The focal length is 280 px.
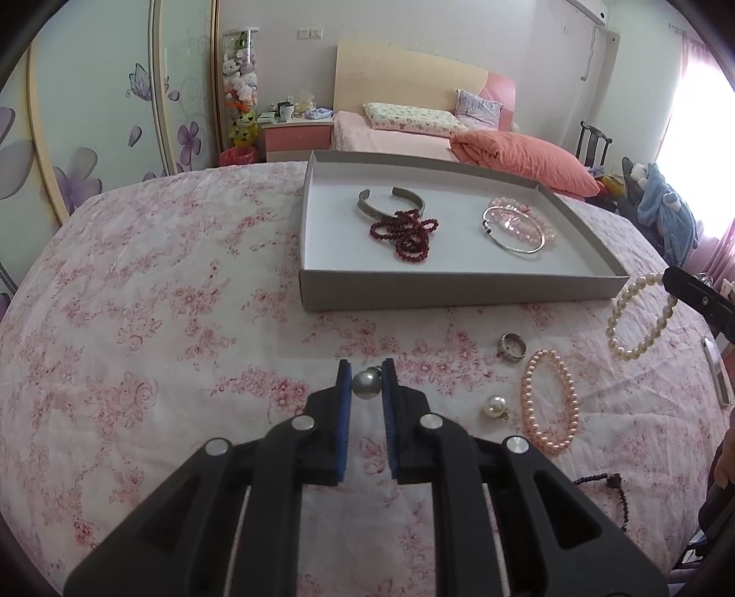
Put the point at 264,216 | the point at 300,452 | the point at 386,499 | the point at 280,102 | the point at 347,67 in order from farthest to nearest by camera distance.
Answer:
the point at 280,102 → the point at 347,67 → the point at 264,216 → the point at 386,499 → the point at 300,452

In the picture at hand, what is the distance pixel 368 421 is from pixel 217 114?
227.4 cm

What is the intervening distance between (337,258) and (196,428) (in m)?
0.153

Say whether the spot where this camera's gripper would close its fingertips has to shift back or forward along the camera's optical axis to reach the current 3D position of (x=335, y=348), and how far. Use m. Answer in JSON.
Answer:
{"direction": "forward", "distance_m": 0.032}

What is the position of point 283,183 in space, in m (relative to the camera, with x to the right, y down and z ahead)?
(-0.095, -0.133, 0.295)

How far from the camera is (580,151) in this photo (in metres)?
1.736

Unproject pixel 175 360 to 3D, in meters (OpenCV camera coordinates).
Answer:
(-0.116, 0.037, 0.140)

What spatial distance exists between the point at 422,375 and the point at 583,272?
0.799 feet

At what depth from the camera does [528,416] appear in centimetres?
13.8

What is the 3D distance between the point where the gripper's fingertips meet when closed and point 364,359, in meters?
0.028

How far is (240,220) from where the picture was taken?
24.0 cm

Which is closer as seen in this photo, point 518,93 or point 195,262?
point 195,262

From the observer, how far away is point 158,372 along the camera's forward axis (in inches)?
5.23

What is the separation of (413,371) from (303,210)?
143mm

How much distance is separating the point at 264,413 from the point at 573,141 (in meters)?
3.478

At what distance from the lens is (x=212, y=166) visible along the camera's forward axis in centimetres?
167.9

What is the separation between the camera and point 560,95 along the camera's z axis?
5.531 ft

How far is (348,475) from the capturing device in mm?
114

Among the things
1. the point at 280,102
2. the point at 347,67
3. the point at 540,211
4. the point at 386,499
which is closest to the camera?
the point at 386,499

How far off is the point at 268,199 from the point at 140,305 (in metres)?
0.167

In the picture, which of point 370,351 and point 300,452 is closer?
point 300,452

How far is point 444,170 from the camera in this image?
1.047 feet

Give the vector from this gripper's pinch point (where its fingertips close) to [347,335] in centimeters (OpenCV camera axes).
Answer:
(-1.1, -1.4, 3.9)

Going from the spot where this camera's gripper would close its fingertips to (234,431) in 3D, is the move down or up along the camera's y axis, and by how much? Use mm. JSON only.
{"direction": "down", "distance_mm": 32}

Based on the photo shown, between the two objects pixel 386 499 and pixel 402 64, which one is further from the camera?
pixel 402 64

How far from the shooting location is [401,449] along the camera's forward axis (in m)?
0.066

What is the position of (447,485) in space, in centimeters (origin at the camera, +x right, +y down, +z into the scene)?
(1.8, 4.0, 5.0)
